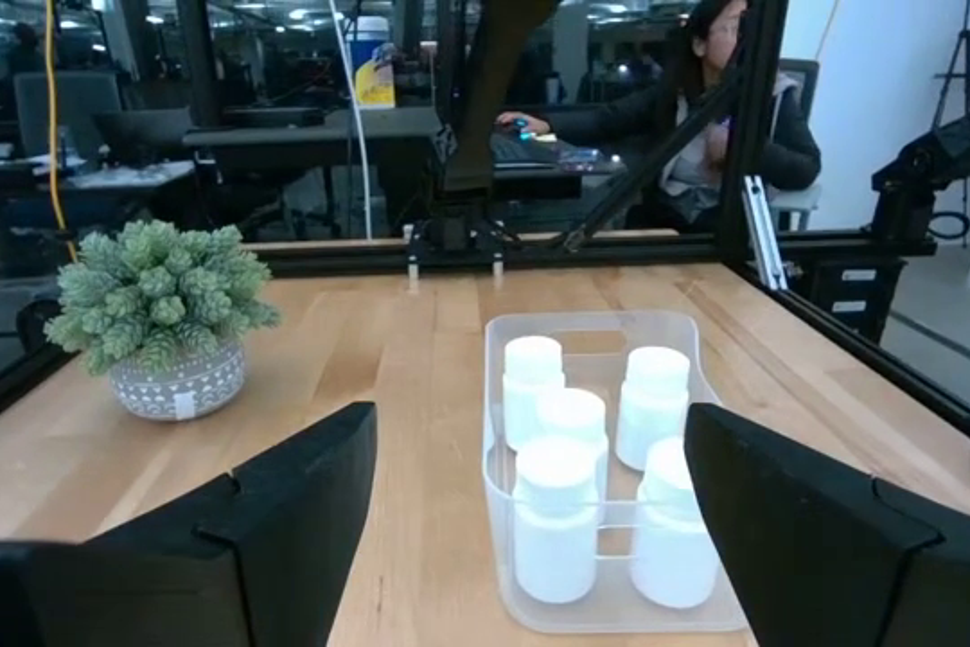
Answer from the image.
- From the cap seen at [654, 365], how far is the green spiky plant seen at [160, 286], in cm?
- 32.3 centimeters
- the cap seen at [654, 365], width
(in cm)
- 3.7 centimeters
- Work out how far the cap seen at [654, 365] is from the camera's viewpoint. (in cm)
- 35.4 centimeters
